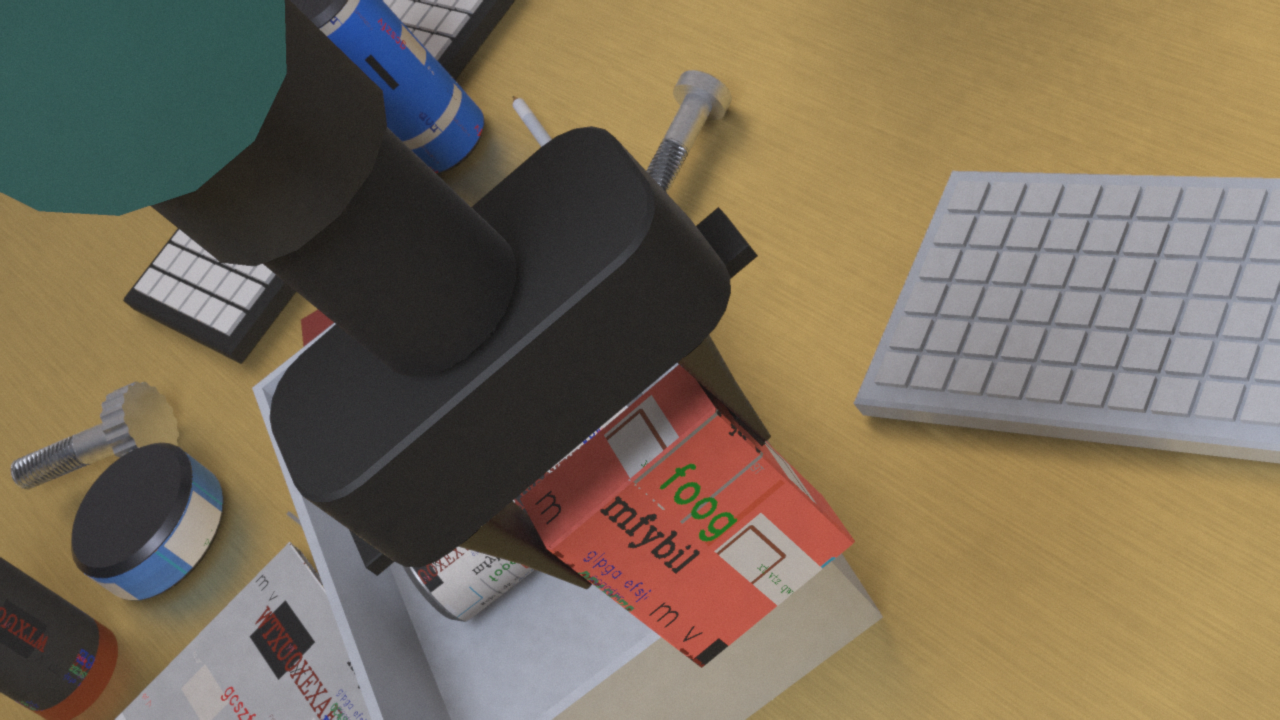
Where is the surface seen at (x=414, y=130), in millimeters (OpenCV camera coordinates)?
(-129, -131, 1160)

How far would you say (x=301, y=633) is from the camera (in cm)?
102.1

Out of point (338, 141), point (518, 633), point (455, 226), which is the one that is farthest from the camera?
point (518, 633)

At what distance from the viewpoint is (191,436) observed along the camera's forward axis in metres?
1.18

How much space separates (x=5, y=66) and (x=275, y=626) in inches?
26.89

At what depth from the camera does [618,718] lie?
832mm

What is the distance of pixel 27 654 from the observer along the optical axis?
1.05 m

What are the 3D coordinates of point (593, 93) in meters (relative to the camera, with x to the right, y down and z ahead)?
(-0.026, -0.152, 1.160)

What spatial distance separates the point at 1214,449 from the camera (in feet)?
2.65

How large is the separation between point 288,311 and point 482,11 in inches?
8.62

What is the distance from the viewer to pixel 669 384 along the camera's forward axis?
0.56 meters

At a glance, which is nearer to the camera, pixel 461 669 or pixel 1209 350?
pixel 1209 350

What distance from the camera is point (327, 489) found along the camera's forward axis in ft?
1.63

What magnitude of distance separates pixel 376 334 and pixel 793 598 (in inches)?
15.01

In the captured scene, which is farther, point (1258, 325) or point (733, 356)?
point (733, 356)

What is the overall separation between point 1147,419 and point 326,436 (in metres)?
0.42

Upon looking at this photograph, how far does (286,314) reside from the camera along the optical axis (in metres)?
1.20
